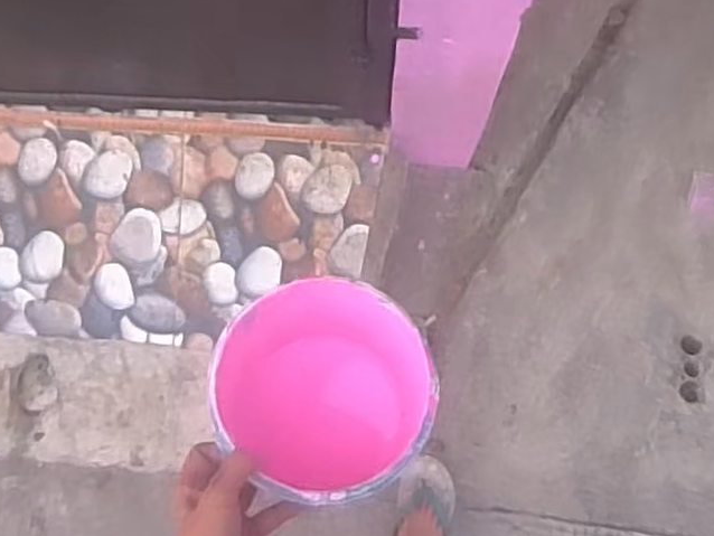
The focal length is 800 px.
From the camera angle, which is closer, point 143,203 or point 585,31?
point 143,203

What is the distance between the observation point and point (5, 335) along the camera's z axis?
1489 millimetres

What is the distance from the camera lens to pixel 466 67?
118.1cm

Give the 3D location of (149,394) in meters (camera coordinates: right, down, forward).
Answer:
(-0.385, 0.234, 1.476)

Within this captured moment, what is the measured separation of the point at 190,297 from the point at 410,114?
52.2 centimetres

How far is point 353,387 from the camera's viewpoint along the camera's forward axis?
2.436ft

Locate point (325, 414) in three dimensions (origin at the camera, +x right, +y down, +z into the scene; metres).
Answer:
(-0.030, 0.137, 0.748)

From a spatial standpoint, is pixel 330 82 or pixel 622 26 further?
pixel 622 26

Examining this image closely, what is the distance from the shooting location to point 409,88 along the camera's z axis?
1.262 meters

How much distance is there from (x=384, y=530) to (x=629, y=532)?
1.486 ft

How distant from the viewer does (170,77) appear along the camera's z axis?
1453mm

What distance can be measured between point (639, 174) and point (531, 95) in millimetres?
272

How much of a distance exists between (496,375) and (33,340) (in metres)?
0.886

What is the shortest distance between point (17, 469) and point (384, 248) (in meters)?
0.804

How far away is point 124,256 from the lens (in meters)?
1.469

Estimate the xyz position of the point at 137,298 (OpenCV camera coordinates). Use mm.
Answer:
(-407, 56, 1474)

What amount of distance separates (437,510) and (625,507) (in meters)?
0.354

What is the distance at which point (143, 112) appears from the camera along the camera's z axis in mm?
1476

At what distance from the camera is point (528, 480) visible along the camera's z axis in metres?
1.492

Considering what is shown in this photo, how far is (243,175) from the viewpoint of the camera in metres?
1.476

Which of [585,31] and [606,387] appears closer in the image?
[606,387]
